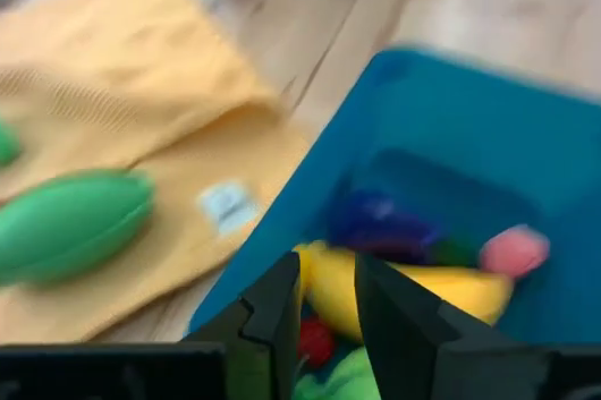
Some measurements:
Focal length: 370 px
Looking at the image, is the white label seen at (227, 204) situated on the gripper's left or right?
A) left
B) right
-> A
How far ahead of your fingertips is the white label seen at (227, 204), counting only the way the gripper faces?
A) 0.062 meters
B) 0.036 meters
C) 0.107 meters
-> C
